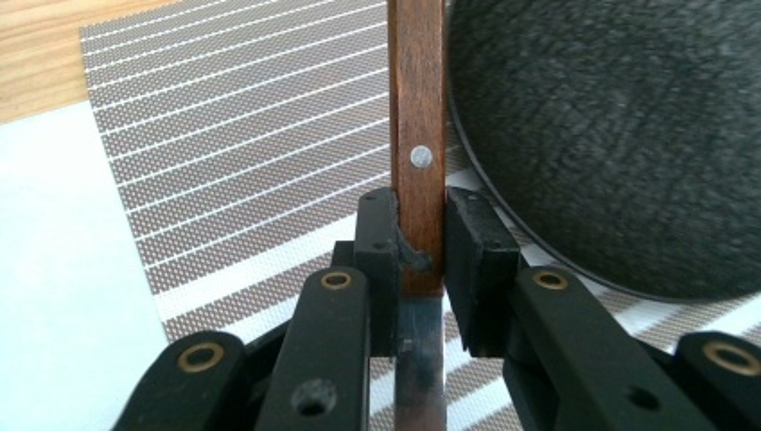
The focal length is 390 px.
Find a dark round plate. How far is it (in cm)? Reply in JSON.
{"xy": [605, 88], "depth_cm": 20.0}
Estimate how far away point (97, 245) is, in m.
0.162
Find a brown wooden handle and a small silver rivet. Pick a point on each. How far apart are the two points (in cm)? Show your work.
Brown wooden handle: at (410, 115), depth ~ 9.5 cm
Small silver rivet: at (420, 157), depth ~ 9.6 cm
Offset in the image plane ~ 1.0 cm
Depth offset = 9.6 - 9.5 = 0.1 cm
Distance = sqrt(offset in the image plane**2 + depth offset**2) = sqrt(1.0**2 + 0.1**2) = 1.0 cm
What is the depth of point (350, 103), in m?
0.190
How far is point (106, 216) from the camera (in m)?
0.165
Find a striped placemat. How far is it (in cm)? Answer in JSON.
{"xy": [239, 85], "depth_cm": 18.6}
